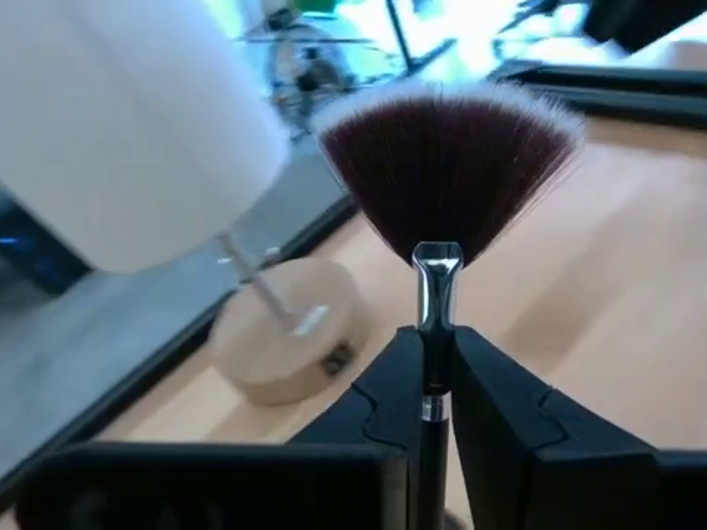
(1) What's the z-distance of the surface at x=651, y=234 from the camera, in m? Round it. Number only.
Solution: 0.38
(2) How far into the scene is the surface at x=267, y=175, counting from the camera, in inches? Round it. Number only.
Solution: 11
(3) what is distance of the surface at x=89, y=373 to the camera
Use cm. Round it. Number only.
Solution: 223
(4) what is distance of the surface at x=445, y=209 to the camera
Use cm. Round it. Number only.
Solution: 11
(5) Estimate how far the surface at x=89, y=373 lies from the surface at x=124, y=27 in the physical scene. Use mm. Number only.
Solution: 2374
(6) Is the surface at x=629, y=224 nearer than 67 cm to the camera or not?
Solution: yes
